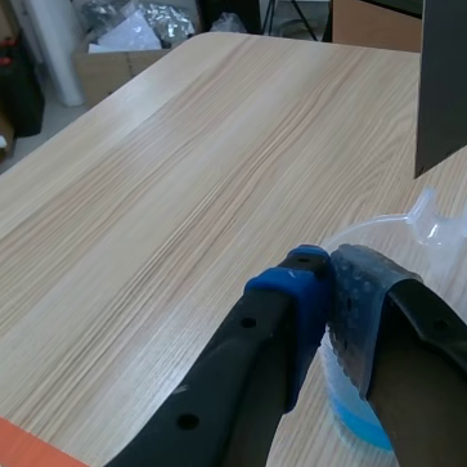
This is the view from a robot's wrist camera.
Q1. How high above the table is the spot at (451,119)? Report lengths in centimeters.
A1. Around 17.0 cm.

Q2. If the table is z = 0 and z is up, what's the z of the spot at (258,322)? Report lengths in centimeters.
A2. Around 17.6 cm.

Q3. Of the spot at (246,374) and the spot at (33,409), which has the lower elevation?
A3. The spot at (33,409).

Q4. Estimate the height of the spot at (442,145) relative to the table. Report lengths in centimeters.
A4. Around 16.3 cm.

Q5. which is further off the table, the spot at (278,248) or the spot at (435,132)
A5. The spot at (435,132).

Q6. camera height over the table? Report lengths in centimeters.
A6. Around 24.7 cm.

